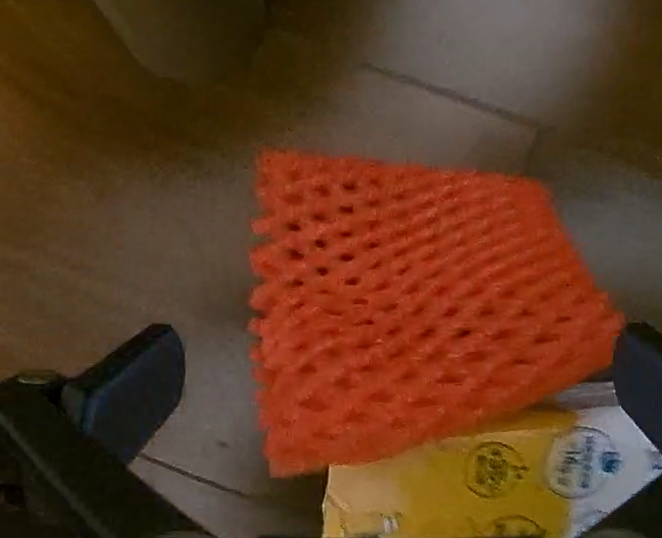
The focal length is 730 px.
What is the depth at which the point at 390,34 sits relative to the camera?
0.222 meters

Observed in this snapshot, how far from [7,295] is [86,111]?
64 millimetres

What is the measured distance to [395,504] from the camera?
183 mm

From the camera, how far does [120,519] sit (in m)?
0.072

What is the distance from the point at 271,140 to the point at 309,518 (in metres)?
0.118

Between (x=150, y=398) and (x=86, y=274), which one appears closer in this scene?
(x=150, y=398)

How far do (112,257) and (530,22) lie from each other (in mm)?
150

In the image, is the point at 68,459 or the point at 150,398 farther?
the point at 150,398

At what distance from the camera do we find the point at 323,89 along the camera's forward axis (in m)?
0.224

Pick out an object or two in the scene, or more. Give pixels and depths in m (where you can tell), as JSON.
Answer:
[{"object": "orange foam net", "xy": [428, 320]}, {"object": "yellow-and-white tube", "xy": [467, 477], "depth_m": 0.180}]

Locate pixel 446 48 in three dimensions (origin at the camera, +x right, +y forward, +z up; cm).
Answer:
(3.6, 22.1, 6.8)

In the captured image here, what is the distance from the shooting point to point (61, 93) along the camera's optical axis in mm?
221

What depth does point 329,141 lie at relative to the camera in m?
0.224

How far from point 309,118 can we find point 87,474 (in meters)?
0.161

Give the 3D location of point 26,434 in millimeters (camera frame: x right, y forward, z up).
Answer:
(-39, 87, -22)

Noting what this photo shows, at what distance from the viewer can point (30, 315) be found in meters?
0.220

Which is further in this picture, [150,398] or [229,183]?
[229,183]

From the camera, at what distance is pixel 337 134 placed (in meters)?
0.224
